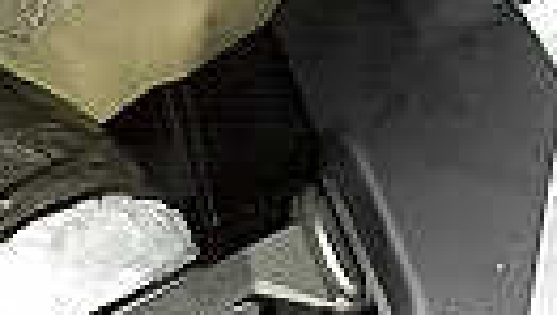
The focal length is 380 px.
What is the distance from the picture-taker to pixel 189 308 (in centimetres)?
23.0

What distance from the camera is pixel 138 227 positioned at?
0.288 metres

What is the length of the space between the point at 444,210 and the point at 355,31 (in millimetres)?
210

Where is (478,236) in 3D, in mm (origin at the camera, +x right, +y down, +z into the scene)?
(190, 75, 369)

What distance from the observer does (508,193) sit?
14.15 inches

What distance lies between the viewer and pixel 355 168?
0.415 m

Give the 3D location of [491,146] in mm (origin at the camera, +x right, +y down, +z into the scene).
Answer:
(201, -10, 367)

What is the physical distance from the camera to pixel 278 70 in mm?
468

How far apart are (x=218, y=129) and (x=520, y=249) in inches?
14.28

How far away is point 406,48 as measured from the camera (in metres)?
0.402

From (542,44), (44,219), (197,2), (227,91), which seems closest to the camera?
(44,219)

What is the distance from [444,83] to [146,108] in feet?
1.349

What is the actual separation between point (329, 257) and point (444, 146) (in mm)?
161

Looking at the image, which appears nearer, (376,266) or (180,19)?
(376,266)

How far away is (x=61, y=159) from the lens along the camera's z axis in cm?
28.3

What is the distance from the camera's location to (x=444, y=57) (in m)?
0.386

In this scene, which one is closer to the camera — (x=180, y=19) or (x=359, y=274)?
(x=359, y=274)
